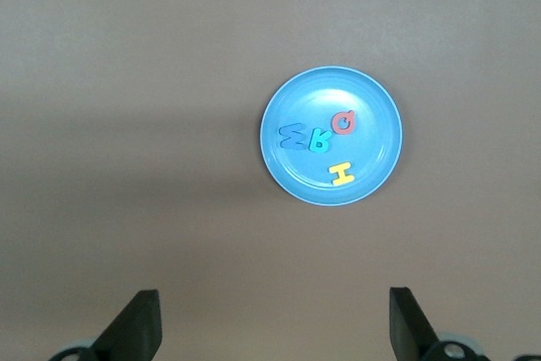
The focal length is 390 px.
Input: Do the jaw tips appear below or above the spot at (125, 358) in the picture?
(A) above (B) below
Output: A
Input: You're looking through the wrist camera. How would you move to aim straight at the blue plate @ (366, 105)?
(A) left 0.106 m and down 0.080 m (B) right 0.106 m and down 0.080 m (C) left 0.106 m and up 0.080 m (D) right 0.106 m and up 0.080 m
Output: D
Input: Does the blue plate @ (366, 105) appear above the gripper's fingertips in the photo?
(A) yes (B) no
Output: A
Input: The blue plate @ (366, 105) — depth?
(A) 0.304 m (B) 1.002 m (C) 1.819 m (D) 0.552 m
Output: D
